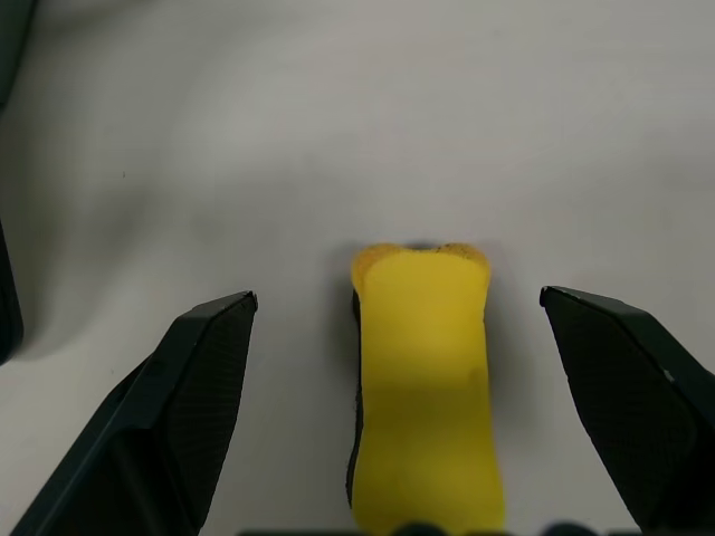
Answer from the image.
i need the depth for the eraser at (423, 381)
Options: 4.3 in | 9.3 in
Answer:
4.3 in
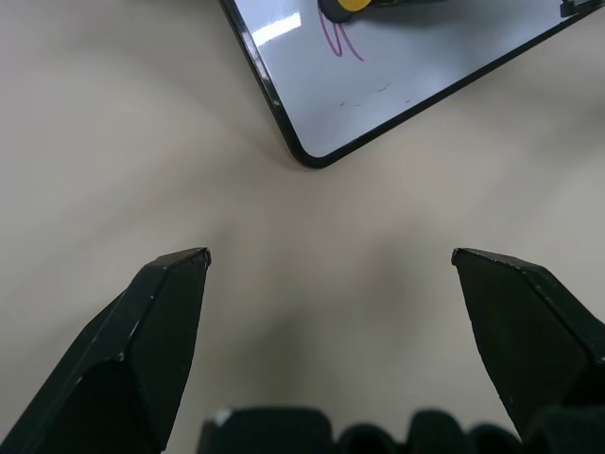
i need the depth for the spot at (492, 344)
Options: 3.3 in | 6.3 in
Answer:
3.3 in
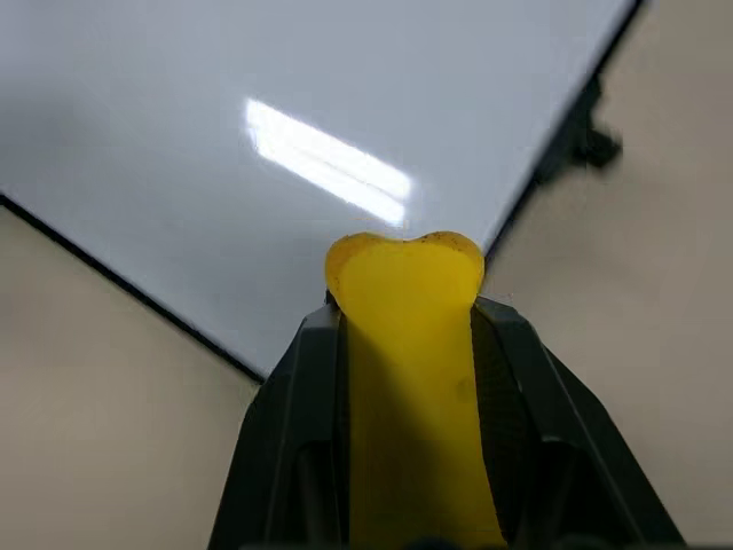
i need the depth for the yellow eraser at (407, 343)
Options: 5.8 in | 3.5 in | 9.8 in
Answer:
3.5 in
